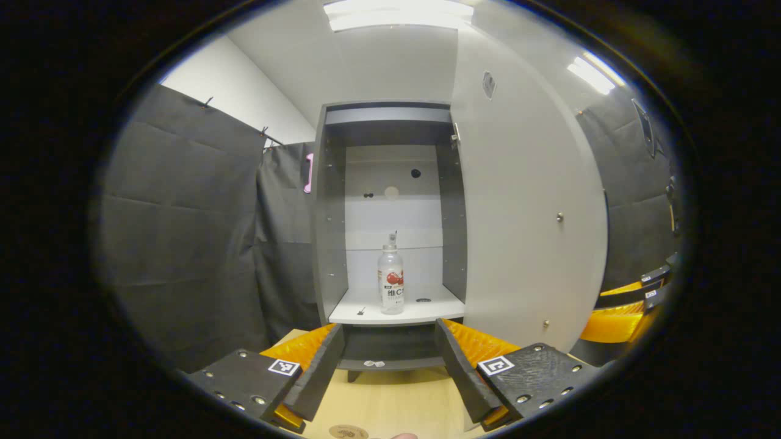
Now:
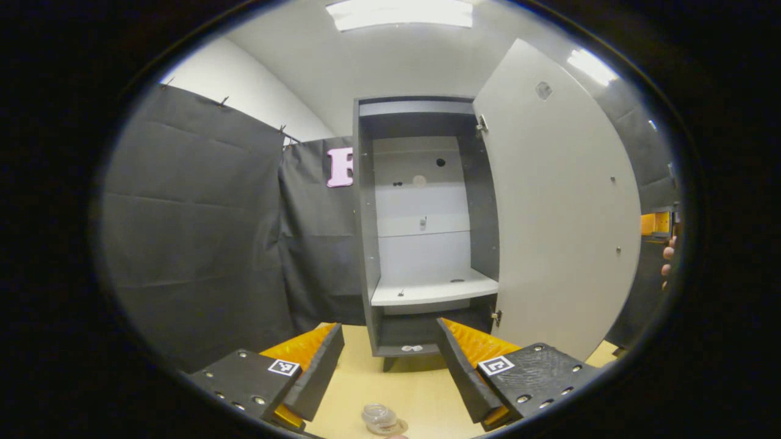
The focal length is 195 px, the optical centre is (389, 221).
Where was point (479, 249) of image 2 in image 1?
[451, 267]
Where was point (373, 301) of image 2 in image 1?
[331, 318]
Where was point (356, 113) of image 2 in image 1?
[322, 120]
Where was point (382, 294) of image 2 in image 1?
[342, 311]
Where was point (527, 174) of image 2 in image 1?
[500, 194]
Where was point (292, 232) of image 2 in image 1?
[267, 237]
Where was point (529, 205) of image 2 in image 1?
[499, 229]
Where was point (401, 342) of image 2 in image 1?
[364, 356]
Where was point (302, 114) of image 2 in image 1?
[289, 116]
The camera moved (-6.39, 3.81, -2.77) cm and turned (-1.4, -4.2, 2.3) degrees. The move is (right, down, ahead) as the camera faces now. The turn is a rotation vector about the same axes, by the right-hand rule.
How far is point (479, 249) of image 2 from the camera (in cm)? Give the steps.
In image 1: (451, 267)
Lens distortion: too large to triangulate
Depth by eye ~ 63.7 cm
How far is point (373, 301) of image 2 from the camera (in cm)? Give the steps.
In image 1: (331, 318)
Lens distortion: too large to triangulate
Depth by eye ~ 45.8 cm
